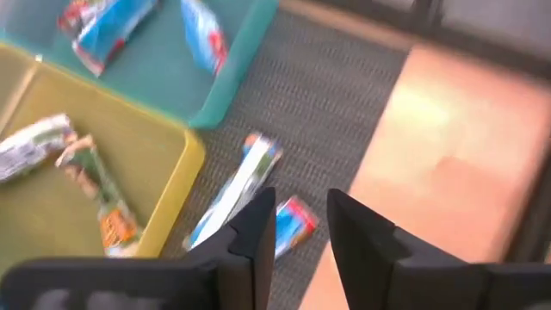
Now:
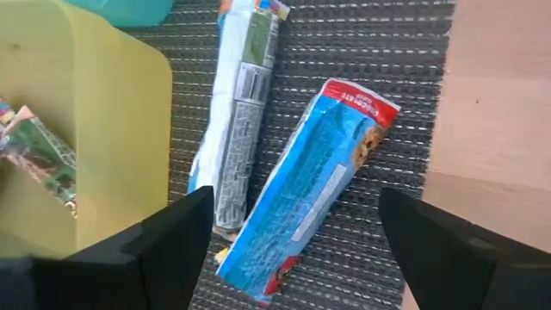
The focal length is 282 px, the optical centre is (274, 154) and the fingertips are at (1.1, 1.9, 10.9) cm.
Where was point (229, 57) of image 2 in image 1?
[246, 170]
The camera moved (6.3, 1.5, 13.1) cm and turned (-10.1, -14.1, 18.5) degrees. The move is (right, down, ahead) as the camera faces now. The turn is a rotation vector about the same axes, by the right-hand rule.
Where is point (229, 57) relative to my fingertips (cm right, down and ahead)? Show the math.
Match in image 1: (246, 170)
Lens distortion: small
Corrected for the turn = (246, 170) rotated by (10.1, 14.1, -18.5) degrees = (313, 118)
Disparity in x = 313 - 229 = 84 px
Pixels from centre = 313 - 274 = 39 px
Depth = (focal length * move right - pixels from centre * move ahead) / disparity = (282 * 6.3 - 39 * 13.1) / 84 = (1776.6 - 510.9) / 84 = 1265.7 / 84 = 15.1 cm
Right of the camera = (x - centre x) * depth / focal length = (229 - 274) * 15.1 / 282 = -2.4 cm
Down from the camera = (y - centre y) * depth / focal length = (57 - 154) * 15.1 / 282 = -5.2 cm
From the fingertips = (right, down, depth) - fingertips = (-2.4, -5.2, 15.1) - (1.1, 1.9, 10.9) = (-3.5, -7.1, 4.2) cm
Would closing now pinch that exact spot? no
